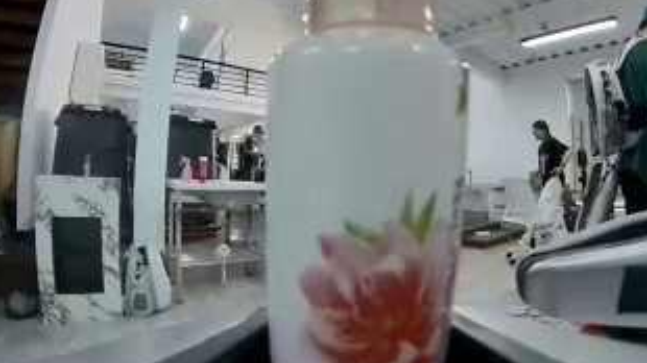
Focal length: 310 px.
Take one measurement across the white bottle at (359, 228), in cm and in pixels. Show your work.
Real size ≈ 4.1 cm
Opposite edges: (268, 227), (460, 230)
Apparent size = √((460 − 268)² + (230 − 227)²) = 192 px
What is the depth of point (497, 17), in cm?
364.3
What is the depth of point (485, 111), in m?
5.412
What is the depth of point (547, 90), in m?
4.725
